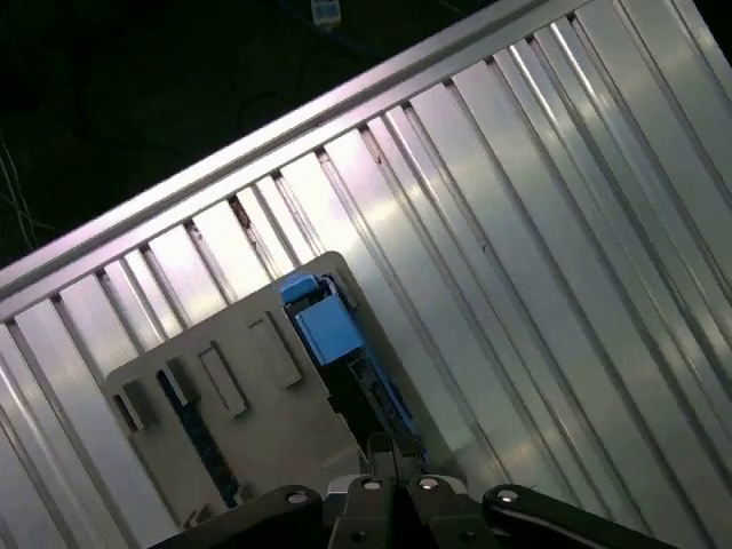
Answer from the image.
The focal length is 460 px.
Is distance camera to the disk at (339, 332) smaller than 0.1 m?

no

Distance, the surface at (320, 206) to the disk at (339, 332)?

That's roughly 0.18 m.

I want the depth gap: how far behind the surface at (577, 355) is the surface at (46, 89)?

Roughly 0.80 m.

please estimate depth for the surface at (607, 133)

Depth: 0.38 m.

how far away is the surface at (37, 120) from the camera in this shot

Around 1.17 m.

How much is the distance from the surface at (607, 133) to the surface at (577, 355)?

approx 0.19 m

what depth is the surface at (320, 206) at

0.37 m from the camera.

Is it the surface at (168, 61) or the surface at (555, 323) that's closer to the camera?

The surface at (555, 323) is nearer the lens.

